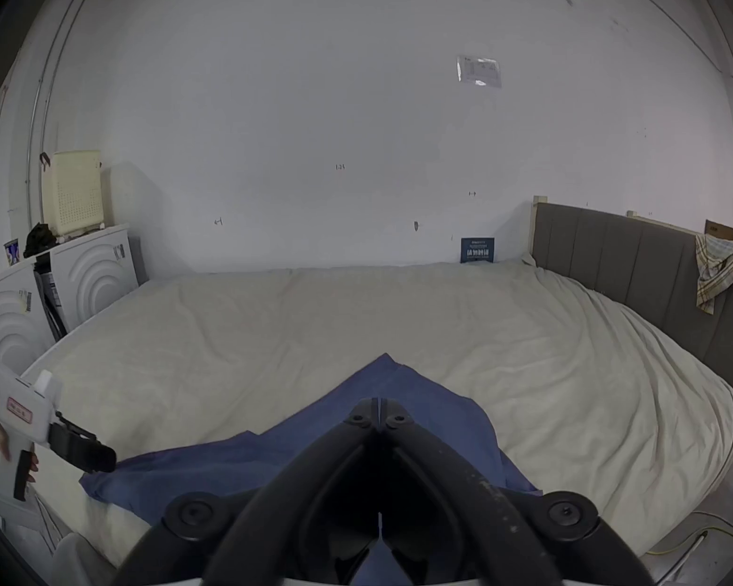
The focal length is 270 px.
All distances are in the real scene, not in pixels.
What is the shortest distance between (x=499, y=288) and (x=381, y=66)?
3.618ft

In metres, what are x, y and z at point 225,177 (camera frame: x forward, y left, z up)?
(1.127, 0.705, 0.562)

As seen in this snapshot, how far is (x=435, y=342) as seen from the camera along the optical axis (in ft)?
1.91

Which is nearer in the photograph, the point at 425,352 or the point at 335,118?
the point at 425,352

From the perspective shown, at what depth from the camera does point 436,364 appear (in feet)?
1.68

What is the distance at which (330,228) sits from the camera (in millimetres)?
1214

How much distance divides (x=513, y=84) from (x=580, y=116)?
1.484ft

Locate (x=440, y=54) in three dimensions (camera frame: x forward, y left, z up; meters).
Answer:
(0.890, -0.326, 1.126)

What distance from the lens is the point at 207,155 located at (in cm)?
108.3

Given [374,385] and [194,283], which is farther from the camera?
[194,283]

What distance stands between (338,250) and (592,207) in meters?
1.45

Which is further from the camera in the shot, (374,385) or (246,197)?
(246,197)

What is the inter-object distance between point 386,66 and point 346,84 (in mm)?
206

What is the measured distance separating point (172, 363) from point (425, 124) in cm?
128.2

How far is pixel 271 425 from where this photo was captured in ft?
1.25

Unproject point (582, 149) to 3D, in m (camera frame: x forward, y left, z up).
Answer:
(0.999, -1.175, 0.787)

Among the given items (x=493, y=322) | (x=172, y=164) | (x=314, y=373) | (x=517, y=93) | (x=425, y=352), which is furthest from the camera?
(x=172, y=164)

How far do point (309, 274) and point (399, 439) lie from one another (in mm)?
1076

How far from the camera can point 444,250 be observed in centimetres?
123.6

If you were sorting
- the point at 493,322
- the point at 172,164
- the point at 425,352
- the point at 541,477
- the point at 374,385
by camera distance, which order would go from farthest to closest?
the point at 172,164
the point at 493,322
the point at 425,352
the point at 374,385
the point at 541,477

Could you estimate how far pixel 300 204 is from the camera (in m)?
1.18

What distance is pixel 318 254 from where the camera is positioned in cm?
125.7

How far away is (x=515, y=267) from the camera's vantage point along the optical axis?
42.02 inches
